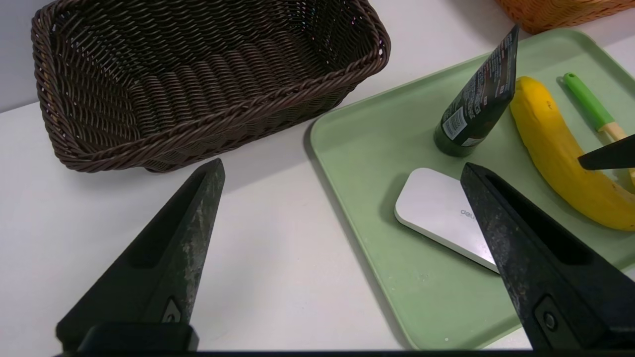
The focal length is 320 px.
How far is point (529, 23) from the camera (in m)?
0.408
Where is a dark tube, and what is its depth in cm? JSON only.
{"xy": [476, 104], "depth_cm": 27.1}
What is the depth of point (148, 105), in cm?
36.6
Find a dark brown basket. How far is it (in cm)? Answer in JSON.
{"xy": [199, 75], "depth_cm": 38.4}
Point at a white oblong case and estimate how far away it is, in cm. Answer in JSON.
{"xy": [436, 212], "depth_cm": 29.2}
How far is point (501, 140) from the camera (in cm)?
35.4
